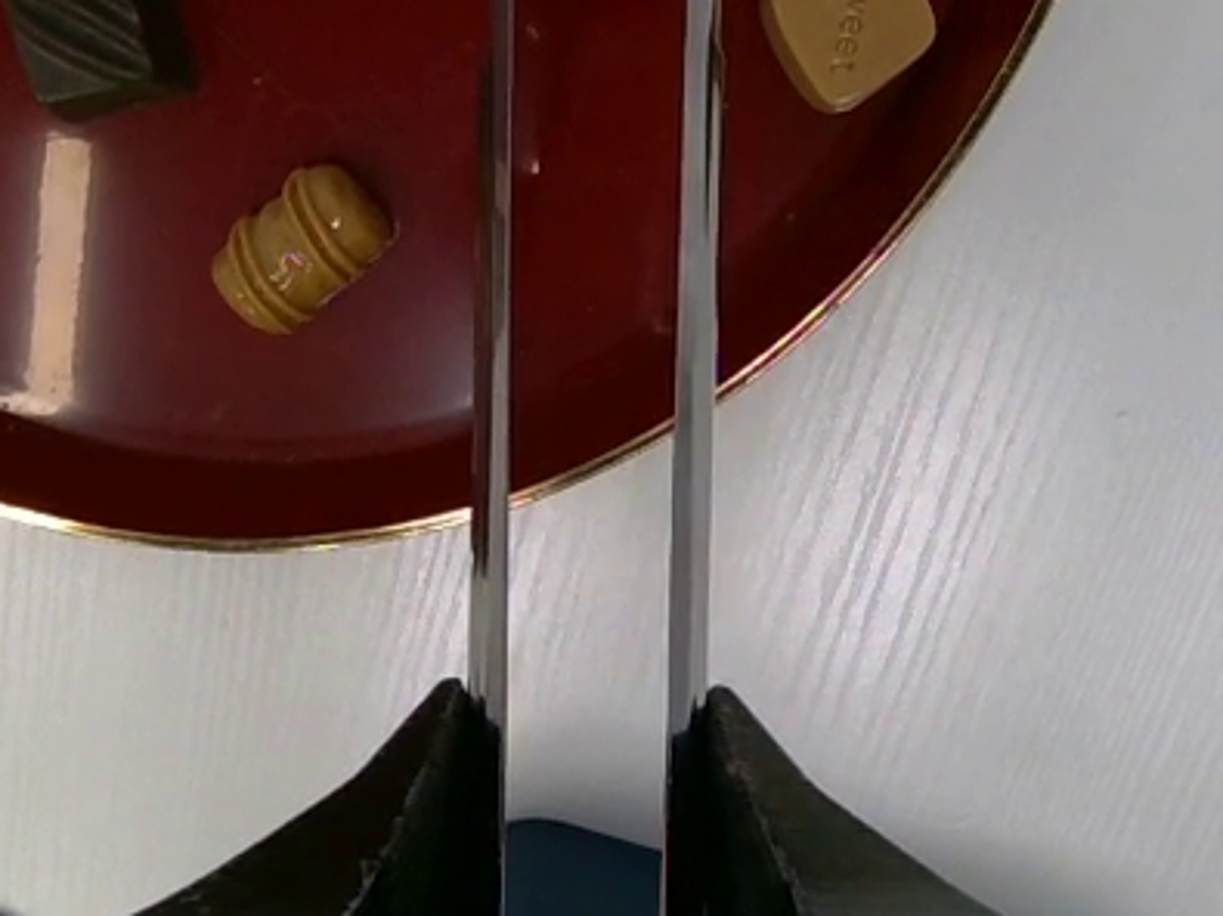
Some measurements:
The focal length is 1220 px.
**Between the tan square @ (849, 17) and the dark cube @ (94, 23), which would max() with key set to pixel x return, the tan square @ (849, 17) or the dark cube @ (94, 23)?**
The tan square.

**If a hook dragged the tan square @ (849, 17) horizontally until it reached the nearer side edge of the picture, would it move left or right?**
Right.

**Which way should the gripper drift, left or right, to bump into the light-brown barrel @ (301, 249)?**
Left.

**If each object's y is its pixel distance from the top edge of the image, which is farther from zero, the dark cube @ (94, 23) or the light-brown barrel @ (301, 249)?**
The light-brown barrel.

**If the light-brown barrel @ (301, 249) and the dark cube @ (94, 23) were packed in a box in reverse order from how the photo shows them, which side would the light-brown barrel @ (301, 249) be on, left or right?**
Left.

